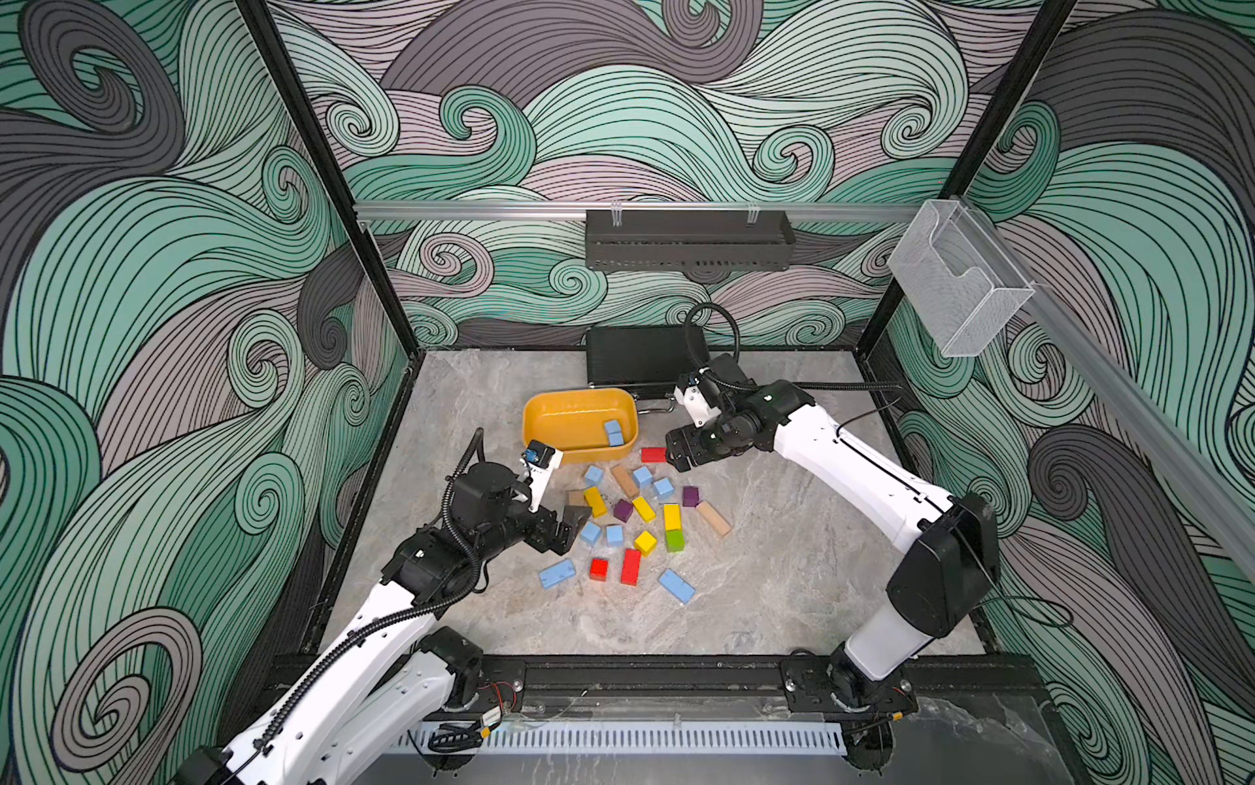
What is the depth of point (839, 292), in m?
1.17
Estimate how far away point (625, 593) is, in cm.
84.7
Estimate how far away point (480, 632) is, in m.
0.81
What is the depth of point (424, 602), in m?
0.49
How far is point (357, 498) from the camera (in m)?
1.02
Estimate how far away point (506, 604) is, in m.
0.83
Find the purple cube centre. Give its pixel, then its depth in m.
(622, 509), 0.930 m
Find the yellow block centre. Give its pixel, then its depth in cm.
(648, 513), 93.8 cm
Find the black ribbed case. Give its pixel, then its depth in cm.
(641, 337), 120.9 cm
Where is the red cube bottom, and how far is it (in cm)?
(597, 568), 85.9 cm
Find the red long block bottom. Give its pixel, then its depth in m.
(631, 566), 0.874 m
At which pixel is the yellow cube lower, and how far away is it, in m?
(646, 543), 0.883 m
